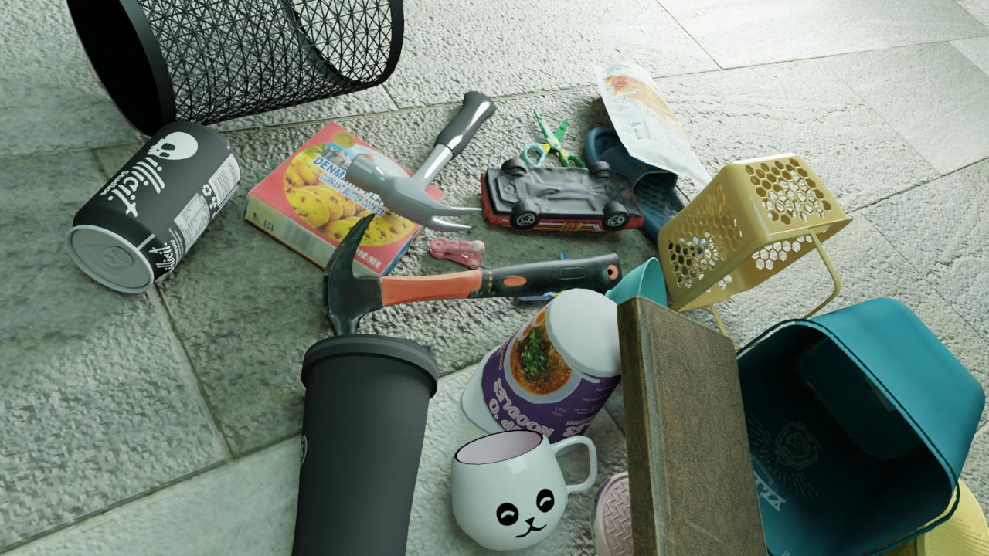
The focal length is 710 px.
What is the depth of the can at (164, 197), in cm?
59.5
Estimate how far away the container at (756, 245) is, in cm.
75.7
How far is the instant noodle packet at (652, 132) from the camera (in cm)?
93.3
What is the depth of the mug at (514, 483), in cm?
55.6
